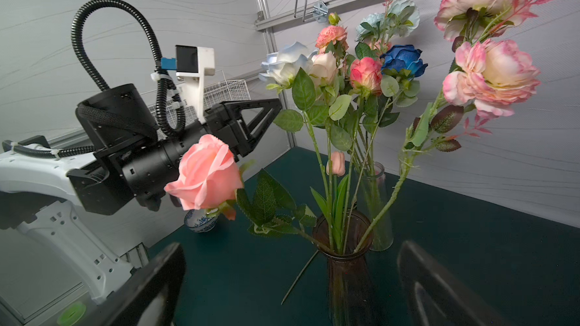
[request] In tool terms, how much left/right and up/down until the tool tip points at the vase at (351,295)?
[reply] 10.6 centimetres right, then 30.8 centimetres down
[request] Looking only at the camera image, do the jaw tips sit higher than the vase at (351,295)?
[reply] yes
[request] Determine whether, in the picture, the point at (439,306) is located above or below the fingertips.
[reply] below
